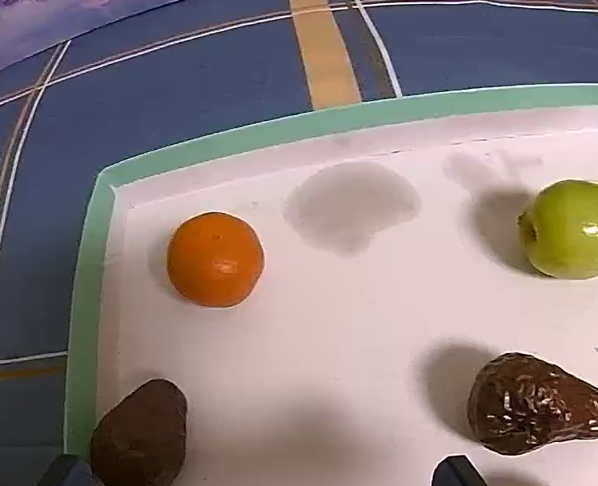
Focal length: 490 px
For point (x=476, y=44) and point (x=325, y=443), how much farther from the camera is the first?
Answer:
Around 0.104 metres, I think.
For point (x=211, y=9) and point (x=541, y=66), how much farther from the camera is the first?
Answer:
Around 0.087 metres, I think.
For point (x=26, y=97) and point (x=572, y=340), how much farther from the camera is the first?
Answer:
Around 0.159 metres, I think.
What's the distance to point (x=194, y=237) from the camera position?
Answer:
It's roughly 0.186 metres from the lens.
Straight-line distance, point (x=541, y=66) to point (x=211, y=9)?
Answer:
Close to 0.234 metres.
Please compute the straight-line distance between point (x=572, y=340) and point (x=194, y=237).
Answer:
The distance is about 0.154 metres.
